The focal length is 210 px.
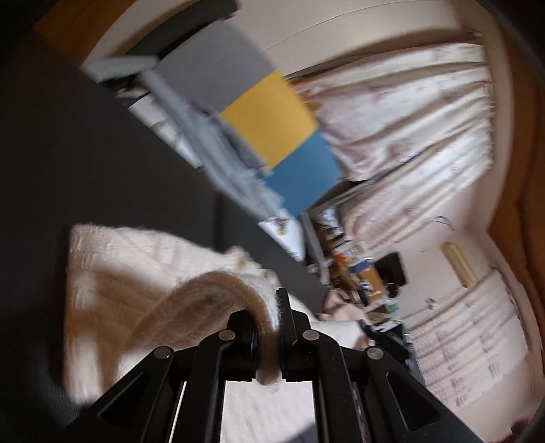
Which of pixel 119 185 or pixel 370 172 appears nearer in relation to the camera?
pixel 119 185

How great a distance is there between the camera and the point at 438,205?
5.199 feet

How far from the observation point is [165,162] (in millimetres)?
324

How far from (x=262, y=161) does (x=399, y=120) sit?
39.46 inches

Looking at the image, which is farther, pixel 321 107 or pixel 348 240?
pixel 348 240

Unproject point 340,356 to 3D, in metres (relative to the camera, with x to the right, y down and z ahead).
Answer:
(0.027, 0.044, 0.066)

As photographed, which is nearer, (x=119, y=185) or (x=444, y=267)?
(x=119, y=185)

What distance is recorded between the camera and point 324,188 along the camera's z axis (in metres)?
1.218

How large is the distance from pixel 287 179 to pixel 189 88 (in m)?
0.672

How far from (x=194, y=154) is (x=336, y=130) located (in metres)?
0.867

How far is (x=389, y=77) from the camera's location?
0.807m

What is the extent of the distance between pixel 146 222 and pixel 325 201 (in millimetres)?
1458

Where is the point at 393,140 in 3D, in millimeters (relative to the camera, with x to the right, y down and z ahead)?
(851, -654, 1115)

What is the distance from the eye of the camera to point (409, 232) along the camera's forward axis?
189.1 cm

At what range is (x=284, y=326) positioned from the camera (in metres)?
0.090

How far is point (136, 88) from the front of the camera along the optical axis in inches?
18.60

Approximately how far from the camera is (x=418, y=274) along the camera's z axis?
256.1 centimetres
